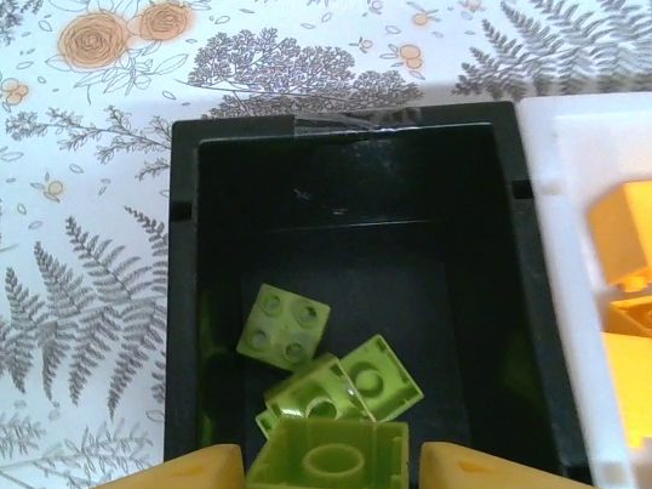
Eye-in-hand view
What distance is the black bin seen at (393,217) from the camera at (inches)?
9.0 inches.
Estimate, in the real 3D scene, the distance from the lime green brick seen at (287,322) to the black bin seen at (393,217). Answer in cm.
7.5 centimetres.
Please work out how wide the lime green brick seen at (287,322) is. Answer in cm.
3.1 centimetres.
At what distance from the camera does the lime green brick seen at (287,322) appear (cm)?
19.8 centimetres.
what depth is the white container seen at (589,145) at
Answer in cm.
17.6 centimetres.
